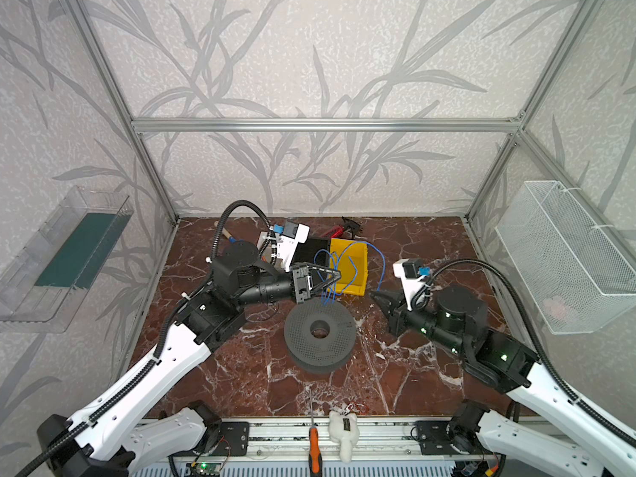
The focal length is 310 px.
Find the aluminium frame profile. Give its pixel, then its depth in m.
(139, 126), 0.957 m
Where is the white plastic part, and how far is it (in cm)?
(343, 428), 73.5 cm
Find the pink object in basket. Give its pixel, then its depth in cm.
(552, 305), 74.9 cm
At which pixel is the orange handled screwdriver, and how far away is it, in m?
(315, 460), 0.697 m
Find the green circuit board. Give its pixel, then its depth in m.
(202, 470), 0.721 m
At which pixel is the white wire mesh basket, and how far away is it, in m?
(581, 276), 0.633 m
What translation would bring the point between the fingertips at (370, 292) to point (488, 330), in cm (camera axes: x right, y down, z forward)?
17.4, 4.3, -13.9
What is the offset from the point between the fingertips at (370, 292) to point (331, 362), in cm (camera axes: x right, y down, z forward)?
-7.6, 20.3, 13.3
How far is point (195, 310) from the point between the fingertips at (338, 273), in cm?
26.2
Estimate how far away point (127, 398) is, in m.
0.411
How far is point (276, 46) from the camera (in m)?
0.822
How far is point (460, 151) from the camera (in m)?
1.076
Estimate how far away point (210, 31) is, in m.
0.792
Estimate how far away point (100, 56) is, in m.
0.802
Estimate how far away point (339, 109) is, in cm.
95.6
